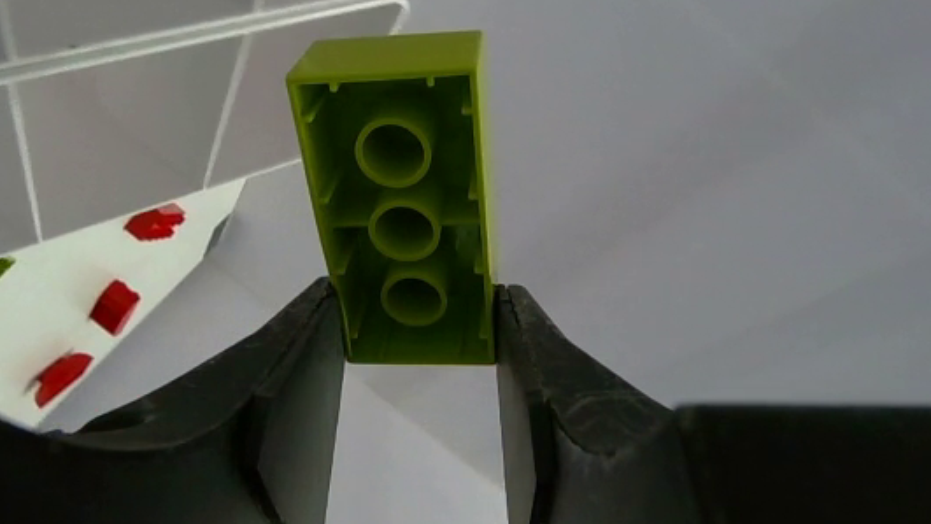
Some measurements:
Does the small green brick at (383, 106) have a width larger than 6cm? no
